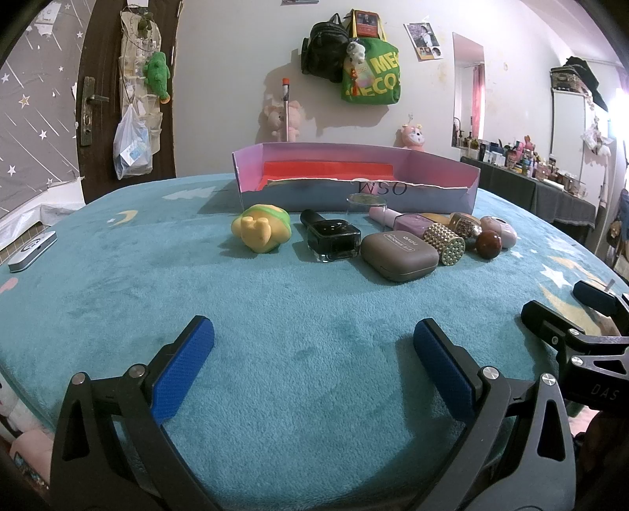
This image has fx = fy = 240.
Is the spot at pixel <404, 162> nearer to the camera than the spot at pixel <475, 299>, or the other way round? -> the spot at pixel <475, 299>
Taking depth into account, what's the distance between the spot at pixel <130, 159> and the spot at pixel <408, 132> in centimetres? -> 138.9 centimetres
What distance is there between the spot at pixel <487, 86> and the spot at pixel <320, 168> in centimetres? -> 173.4 centimetres
camera to the spot at pixel <487, 86> distance pls
Give it in centimetres. -> 108.9 centimetres
How far into the scene is the spot at pixel <408, 132>, counting from the camera in centimetres? -> 120.3 centimetres
